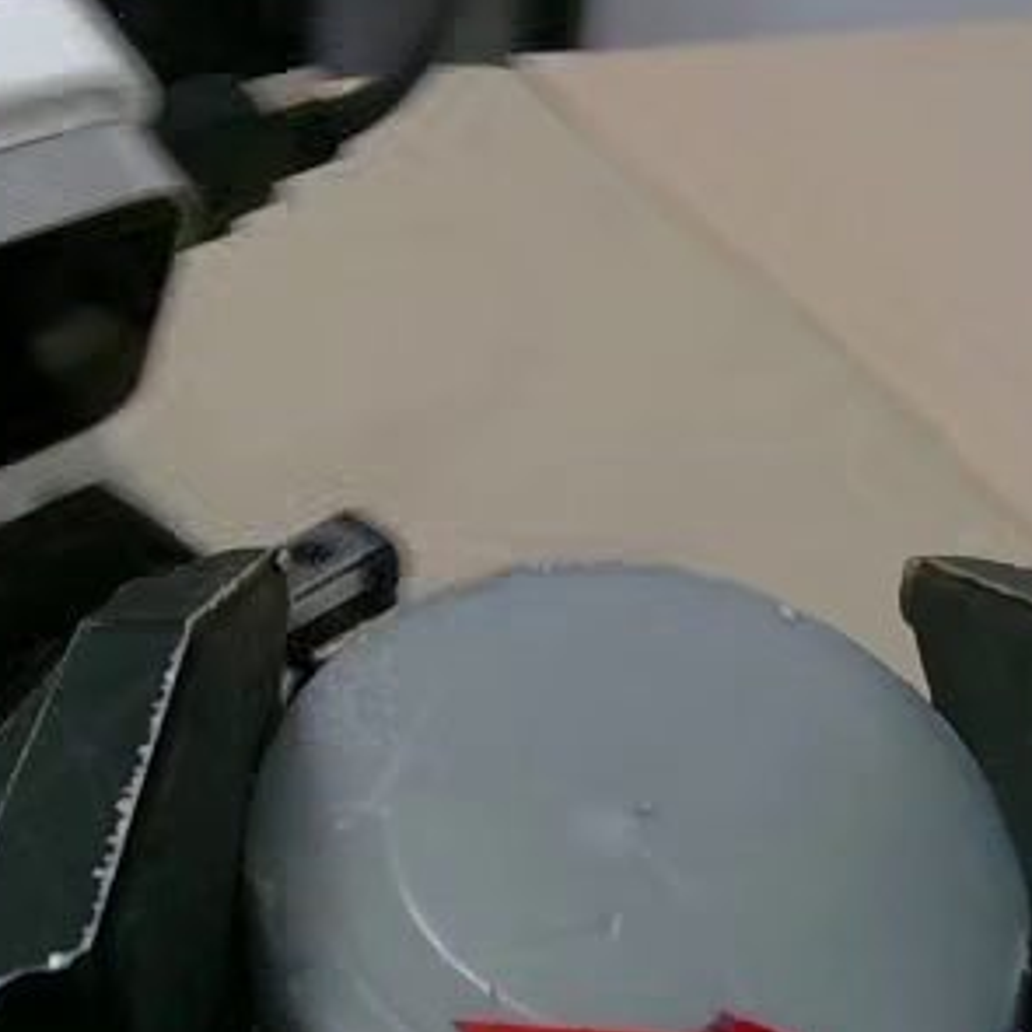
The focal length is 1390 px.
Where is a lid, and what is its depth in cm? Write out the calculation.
Location: (620, 816)
Endpoints: (246, 881), (1023, 881)
Size in pixels = 1023 - 246 = 777 px
Physical size: about 4.4 cm
Distance = focal length * physical size / size in pixels = 1390 * 4.4 / 777 = 7.9 cm
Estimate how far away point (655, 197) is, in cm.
56.9
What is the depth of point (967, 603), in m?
0.09
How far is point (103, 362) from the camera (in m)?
0.14
